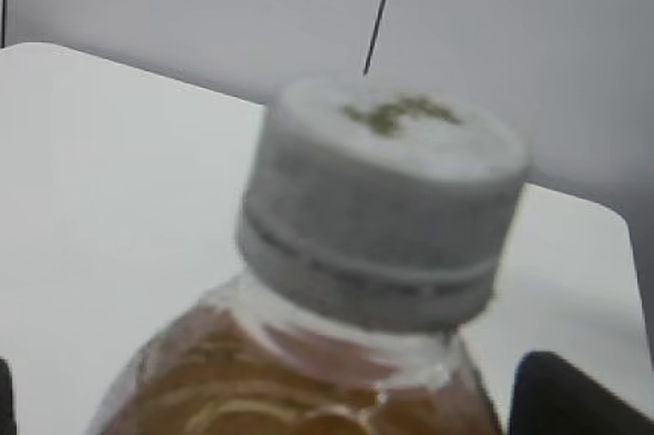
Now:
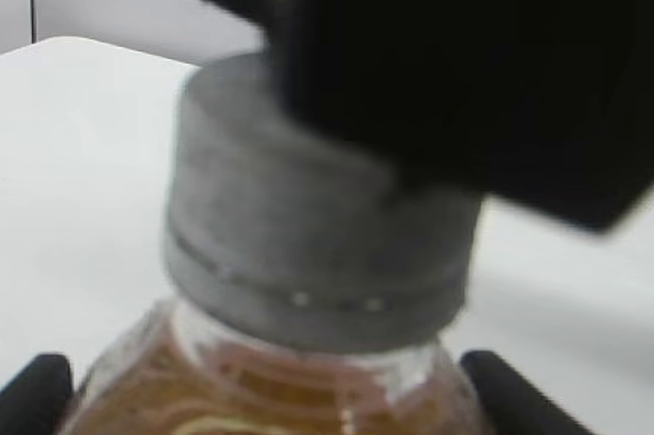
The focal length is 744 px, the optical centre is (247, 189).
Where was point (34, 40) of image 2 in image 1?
[3, 44]
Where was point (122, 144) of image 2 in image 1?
[95, 152]
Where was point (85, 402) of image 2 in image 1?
[145, 376]
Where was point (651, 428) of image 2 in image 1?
hidden
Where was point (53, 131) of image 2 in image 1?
[27, 136]
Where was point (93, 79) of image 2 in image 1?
[65, 86]
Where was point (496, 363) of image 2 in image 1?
on the gripper
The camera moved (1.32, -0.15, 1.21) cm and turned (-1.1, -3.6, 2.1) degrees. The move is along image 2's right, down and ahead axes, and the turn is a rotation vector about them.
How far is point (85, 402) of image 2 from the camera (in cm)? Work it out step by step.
In image 1: (145, 376)
Lens distortion: small
Corrected for the turn = (145, 376) rotated by (1.1, 3.6, -2.1) degrees = (199, 362)
Disparity in x = 199 - 85 = 114 px
Pixels from centre = 199 - 247 = -48 px
Depth = (focal length × move right - pixels from centre × move ahead) / disparity = (744 × 1.32 - (-48) × 1.21) / 114 = (982.08 - (-58.08)) / 114 = 1040.16 / 114 = 9.1 cm
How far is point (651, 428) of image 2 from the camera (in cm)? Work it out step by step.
In image 1: hidden, so can't triangulate
Depth by eye ≈ 32.5 cm
